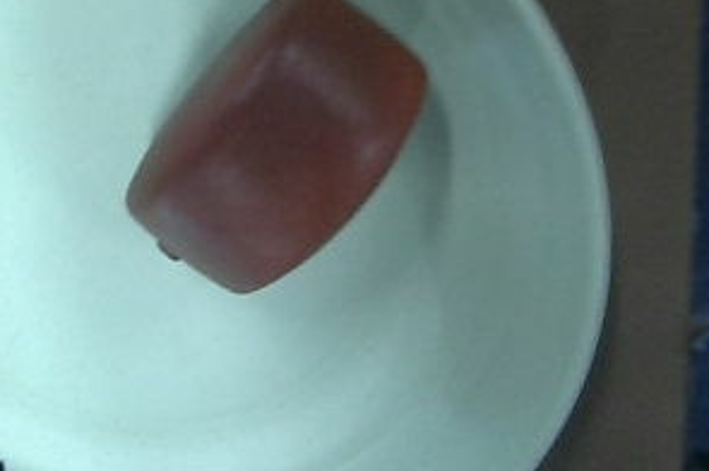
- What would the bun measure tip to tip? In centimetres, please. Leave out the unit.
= 5.7
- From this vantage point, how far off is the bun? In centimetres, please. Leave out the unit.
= 18.6
